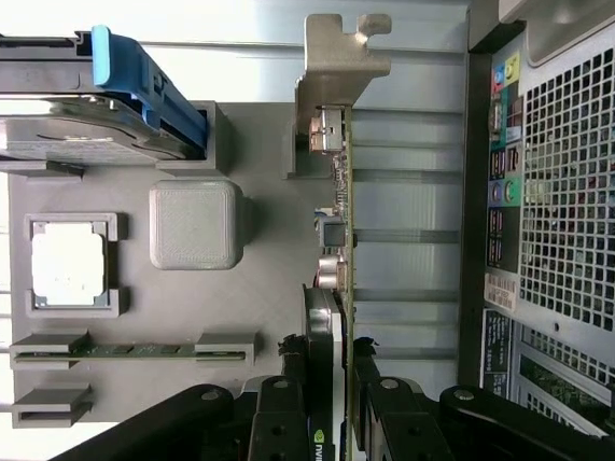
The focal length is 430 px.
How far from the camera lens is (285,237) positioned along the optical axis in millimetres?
276

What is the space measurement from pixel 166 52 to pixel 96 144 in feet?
0.402

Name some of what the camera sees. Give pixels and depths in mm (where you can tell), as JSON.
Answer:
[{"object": "thin dark circuit-card gpu", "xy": [344, 210]}, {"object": "grey plastic holder tray", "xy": [273, 231], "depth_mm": 275}]

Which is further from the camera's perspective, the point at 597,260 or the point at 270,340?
the point at 270,340

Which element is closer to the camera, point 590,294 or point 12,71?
point 12,71

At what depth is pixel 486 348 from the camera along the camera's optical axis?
0.271 metres

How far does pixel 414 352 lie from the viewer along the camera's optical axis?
0.287 metres

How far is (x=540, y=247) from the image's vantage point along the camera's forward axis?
0.215 metres

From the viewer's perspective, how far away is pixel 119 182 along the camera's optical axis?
27.0 cm

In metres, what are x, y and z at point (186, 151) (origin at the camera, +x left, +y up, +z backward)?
(0.063, 0.042, -0.221)

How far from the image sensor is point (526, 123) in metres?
0.225

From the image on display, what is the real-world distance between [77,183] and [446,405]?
0.258 metres

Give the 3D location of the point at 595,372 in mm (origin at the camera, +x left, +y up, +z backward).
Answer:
(-118, -58, -174)

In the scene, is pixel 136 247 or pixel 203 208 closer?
pixel 203 208

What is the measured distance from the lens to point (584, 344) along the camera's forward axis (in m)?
0.178

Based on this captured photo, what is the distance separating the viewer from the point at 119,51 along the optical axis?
0.116 metres

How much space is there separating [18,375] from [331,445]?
0.241 m

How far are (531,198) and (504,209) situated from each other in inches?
1.06
